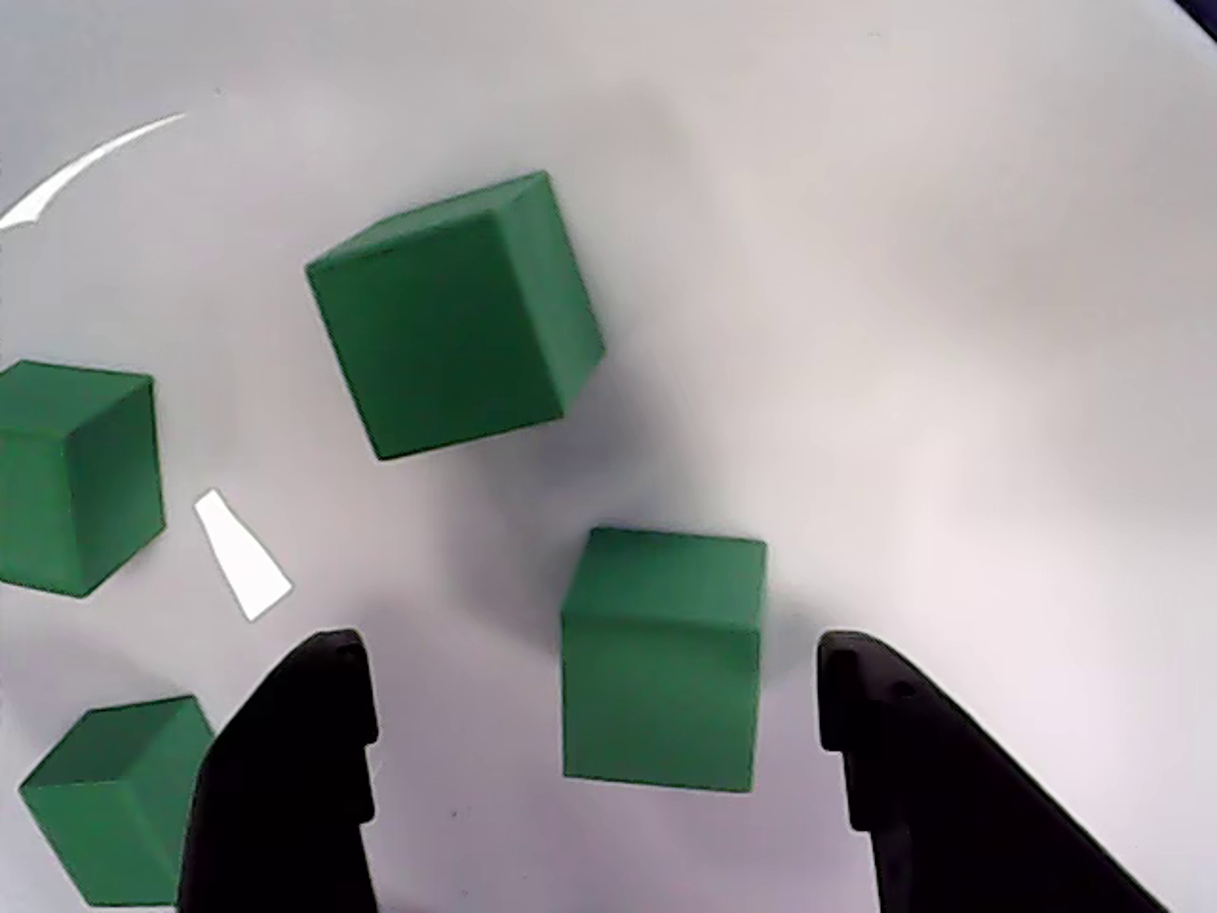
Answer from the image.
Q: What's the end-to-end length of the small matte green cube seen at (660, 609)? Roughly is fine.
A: 3cm
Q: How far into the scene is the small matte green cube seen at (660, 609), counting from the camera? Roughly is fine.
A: 10cm
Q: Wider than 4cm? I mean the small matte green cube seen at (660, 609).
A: No
